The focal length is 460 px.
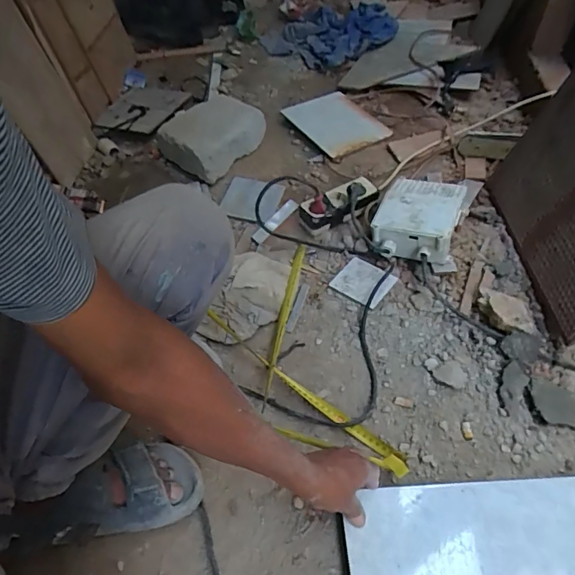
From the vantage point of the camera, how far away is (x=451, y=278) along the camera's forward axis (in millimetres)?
803

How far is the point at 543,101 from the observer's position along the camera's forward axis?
1.033 meters

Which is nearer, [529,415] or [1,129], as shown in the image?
[1,129]

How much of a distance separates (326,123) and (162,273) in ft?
2.757

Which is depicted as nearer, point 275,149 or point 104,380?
point 104,380

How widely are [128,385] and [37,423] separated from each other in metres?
0.129

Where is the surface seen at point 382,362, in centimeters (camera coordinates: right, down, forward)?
(14.8, 11.7, 71.8)

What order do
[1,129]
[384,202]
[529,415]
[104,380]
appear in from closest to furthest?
1. [1,129]
2. [104,380]
3. [529,415]
4. [384,202]

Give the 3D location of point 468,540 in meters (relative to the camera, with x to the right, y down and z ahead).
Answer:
(0.209, 0.293, 0.530)

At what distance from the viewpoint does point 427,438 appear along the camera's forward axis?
0.644 m

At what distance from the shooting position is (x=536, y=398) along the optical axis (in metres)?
0.665

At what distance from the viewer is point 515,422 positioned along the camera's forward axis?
0.651 metres

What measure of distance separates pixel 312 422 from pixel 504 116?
84.1 cm

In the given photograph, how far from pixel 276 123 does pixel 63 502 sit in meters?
0.898

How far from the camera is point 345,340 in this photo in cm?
75.1

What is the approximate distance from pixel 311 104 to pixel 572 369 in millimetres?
831

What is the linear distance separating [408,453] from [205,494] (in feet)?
0.914

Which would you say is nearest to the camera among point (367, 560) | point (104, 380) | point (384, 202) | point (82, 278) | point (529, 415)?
point (82, 278)

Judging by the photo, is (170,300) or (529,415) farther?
(529,415)

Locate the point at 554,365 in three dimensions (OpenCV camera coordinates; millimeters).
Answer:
(397, 117, 695)

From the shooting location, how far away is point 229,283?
78.0 centimetres

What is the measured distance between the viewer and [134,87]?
4.033 feet

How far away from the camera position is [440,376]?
2.271ft
